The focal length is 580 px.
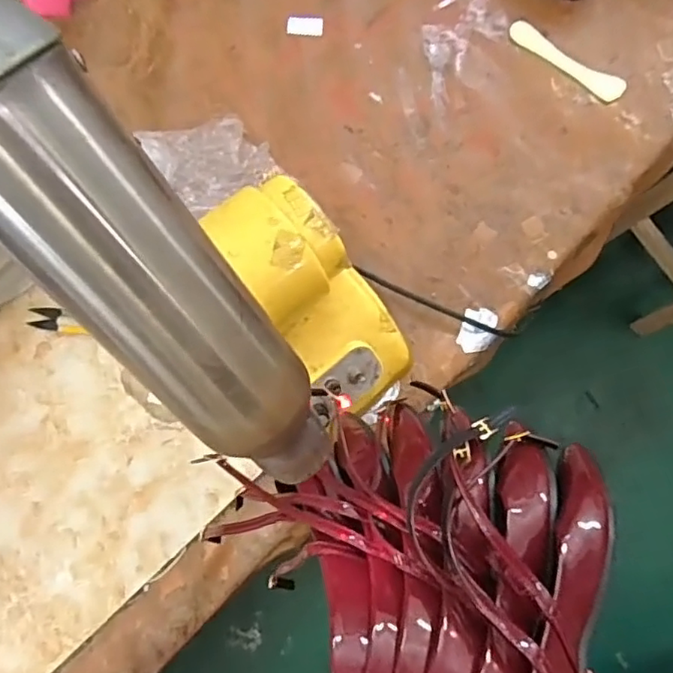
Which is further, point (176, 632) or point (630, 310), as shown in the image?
point (630, 310)

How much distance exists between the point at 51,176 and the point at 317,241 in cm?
26.3

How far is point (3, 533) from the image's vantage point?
0.575 metres

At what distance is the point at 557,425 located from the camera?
1.394m

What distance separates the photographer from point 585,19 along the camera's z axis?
2.201 ft

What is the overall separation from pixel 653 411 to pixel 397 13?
1.082m

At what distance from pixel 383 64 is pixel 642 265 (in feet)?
2.850

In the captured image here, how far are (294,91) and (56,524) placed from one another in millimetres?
522

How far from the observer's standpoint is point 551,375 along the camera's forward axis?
1382 millimetres

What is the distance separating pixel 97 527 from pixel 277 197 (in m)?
0.370

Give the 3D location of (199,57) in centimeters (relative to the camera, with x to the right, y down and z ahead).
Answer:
(-15.9, -32.6, 67.9)

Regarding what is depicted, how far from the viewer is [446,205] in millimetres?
642

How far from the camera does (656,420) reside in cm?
133.3

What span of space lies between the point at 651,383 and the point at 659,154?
83.1cm

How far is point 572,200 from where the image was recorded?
24.92 inches

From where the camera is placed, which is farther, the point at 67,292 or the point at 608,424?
the point at 608,424

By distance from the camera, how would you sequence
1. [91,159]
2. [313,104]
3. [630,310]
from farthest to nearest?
[630,310]
[313,104]
[91,159]

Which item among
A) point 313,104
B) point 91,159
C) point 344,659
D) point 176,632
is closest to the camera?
point 91,159

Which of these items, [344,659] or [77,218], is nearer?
[77,218]

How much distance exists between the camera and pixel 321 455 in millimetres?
279

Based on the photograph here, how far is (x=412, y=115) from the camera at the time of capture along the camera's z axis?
657 millimetres

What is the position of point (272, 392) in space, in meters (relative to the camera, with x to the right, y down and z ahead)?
(-0.027, 0.024, 0.247)

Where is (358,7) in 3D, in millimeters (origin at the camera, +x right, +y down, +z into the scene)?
(26, -389, 684)
